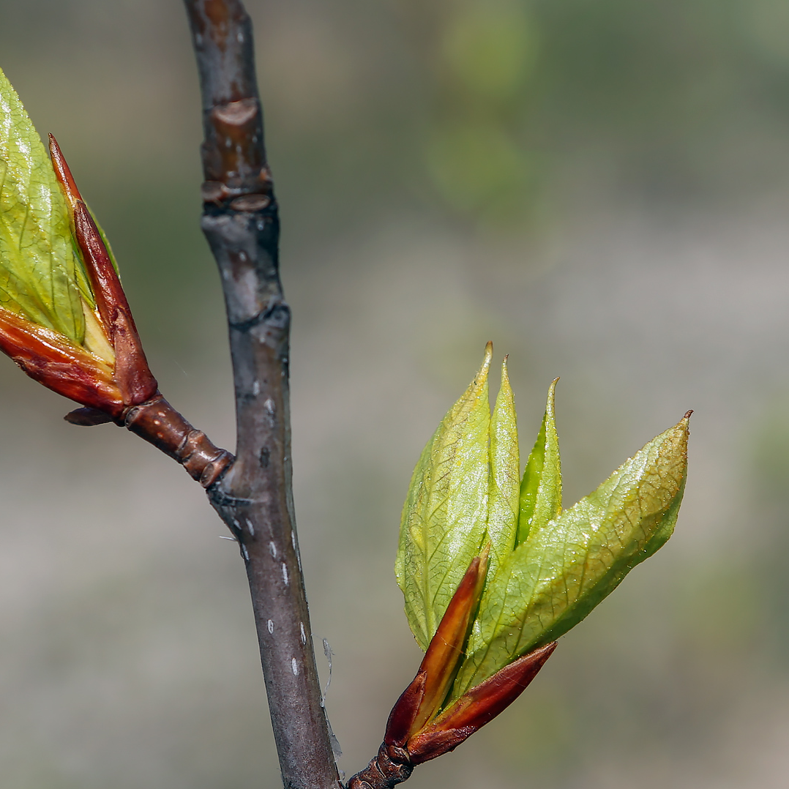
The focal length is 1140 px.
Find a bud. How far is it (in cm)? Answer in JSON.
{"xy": [21, 237], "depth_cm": 8.8}
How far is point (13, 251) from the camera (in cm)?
8.9
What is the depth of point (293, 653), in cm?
8.6
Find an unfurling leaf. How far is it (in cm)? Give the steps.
Position in the image: (511, 559)
Endpoints: (397, 752), (686, 414)
Span in the image = √((686 − 397)² + (752 − 414)²) = 445 px
Physical span ≈ 3.5 cm
Depth = focal length × physical span ÷ span in the image = 1140 × 3.5 ÷ 445 = 9.0 cm
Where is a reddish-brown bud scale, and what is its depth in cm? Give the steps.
Position in the image: (107, 291)
Endpoints: (51, 134), (143, 402)
Span in the image = √((143 − 51)² + (402 − 134)²) = 283 px
Physical span ≈ 2.2 cm
Depth = focal length × physical span ÷ span in the image = 1140 × 2.2 ÷ 283 = 8.9 cm
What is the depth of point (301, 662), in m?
0.09
